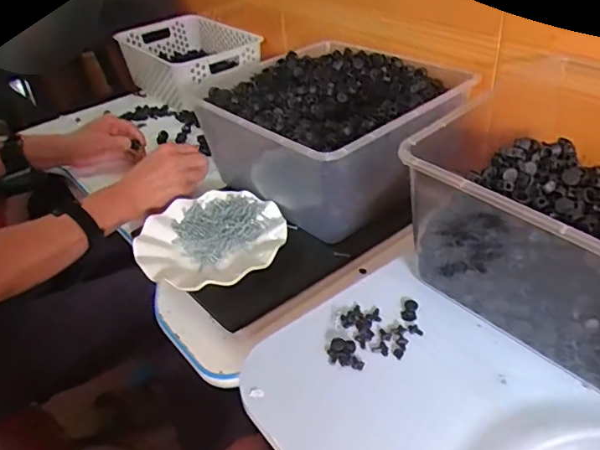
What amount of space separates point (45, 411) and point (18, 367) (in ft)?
0.97

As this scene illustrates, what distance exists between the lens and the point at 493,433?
395 millimetres

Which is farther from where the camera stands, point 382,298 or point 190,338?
point 190,338

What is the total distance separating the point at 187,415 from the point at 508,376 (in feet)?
2.97

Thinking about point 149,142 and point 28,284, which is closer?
point 28,284

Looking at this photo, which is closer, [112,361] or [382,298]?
[382,298]

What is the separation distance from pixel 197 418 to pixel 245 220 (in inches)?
26.59

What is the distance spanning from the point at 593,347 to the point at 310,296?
0.29m

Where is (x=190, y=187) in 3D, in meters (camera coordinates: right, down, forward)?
(-0.161, -0.056, 0.784)

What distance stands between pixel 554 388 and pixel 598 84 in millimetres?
341

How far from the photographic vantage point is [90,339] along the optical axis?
32.52 inches

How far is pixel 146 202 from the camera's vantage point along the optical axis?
0.73 meters

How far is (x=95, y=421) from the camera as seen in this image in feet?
3.69

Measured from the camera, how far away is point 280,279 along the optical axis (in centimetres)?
60.2

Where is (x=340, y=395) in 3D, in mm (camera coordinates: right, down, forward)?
(33, 139, 434)

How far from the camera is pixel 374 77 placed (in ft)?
2.54

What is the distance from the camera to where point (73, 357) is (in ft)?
2.74

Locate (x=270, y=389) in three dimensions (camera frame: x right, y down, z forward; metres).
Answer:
(-0.024, 0.135, 0.436)

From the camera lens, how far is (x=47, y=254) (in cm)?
62.6

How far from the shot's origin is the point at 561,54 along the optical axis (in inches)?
22.92

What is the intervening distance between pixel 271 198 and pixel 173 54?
0.73 m

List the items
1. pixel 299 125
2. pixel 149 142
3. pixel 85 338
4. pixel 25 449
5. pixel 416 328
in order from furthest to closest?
pixel 25 449 > pixel 149 142 > pixel 85 338 > pixel 299 125 > pixel 416 328

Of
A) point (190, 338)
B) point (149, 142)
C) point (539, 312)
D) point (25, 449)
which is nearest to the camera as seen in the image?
point (539, 312)
